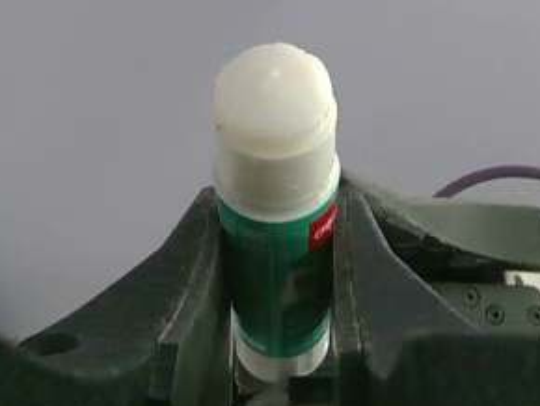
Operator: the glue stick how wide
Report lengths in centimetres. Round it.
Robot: 2 cm
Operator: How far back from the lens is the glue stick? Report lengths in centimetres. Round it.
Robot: 10 cm
